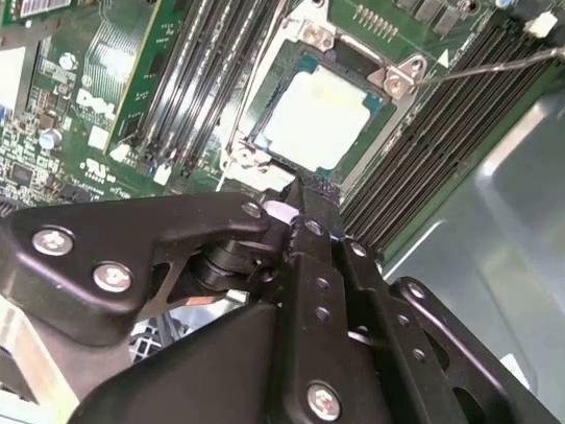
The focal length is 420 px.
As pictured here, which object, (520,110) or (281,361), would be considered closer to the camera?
(281,361)

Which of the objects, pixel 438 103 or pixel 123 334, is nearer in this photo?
pixel 123 334

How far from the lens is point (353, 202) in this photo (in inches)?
9.45

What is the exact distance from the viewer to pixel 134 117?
0.657ft

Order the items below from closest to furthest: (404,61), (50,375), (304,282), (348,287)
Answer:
1. (50,375)
2. (304,282)
3. (348,287)
4. (404,61)

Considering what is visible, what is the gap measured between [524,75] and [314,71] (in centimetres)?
10.2

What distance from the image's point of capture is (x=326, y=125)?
210 millimetres

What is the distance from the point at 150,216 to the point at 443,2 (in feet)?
0.545

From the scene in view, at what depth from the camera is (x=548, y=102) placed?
0.674 ft

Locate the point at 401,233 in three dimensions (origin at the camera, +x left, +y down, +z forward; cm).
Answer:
(-7.3, 1.3, 25.2)

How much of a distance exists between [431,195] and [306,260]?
160 millimetres

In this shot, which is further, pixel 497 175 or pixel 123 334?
pixel 497 175

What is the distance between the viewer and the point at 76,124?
0.222m

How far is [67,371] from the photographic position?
0.061m

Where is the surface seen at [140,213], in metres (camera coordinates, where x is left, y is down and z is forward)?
(0.030, 0.000, 0.088)

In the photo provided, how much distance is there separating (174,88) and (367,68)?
0.095m

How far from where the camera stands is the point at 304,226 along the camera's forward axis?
0.395 feet

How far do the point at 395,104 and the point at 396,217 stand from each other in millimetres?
69

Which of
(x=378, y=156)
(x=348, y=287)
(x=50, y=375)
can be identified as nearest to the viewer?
(x=50, y=375)

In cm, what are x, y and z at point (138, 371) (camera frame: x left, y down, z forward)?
(2.1, 2.3, 5.9)

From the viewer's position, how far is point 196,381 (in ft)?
0.200

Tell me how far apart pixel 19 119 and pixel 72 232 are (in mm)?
189

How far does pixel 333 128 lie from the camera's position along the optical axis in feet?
0.692
